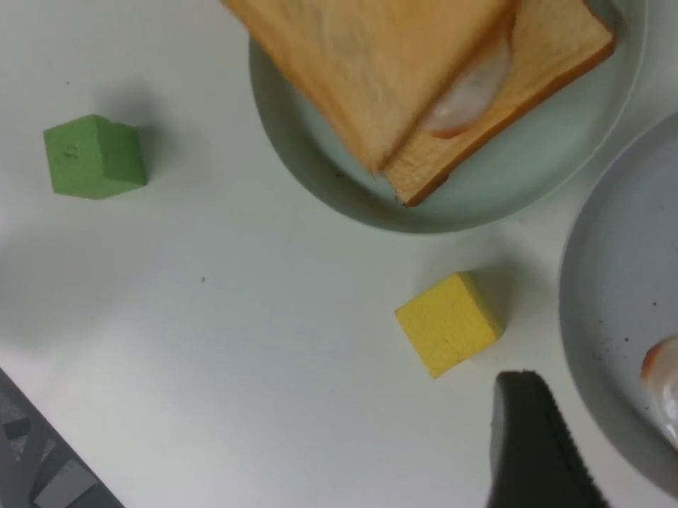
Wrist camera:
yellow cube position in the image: (449, 322)
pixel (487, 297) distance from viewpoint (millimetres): 310
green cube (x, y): (94, 156)
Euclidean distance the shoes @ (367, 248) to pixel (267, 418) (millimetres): no shoes visible
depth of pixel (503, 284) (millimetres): 308
